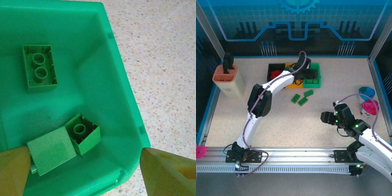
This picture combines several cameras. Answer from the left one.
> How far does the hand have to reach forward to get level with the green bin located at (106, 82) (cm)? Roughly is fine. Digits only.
8
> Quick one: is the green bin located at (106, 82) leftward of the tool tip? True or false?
false
